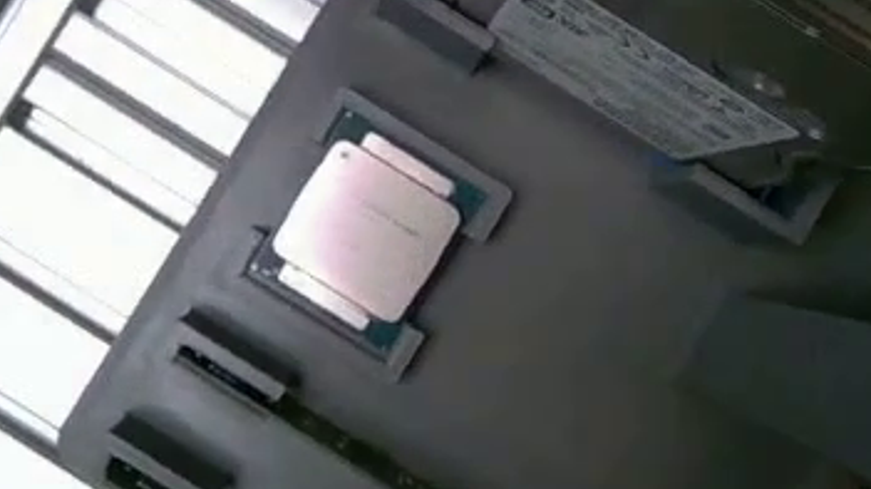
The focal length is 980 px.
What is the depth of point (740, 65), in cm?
17.4
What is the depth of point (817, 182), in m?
0.245
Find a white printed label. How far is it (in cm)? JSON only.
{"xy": [574, 43], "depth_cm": 21.9}
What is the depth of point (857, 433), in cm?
17.1
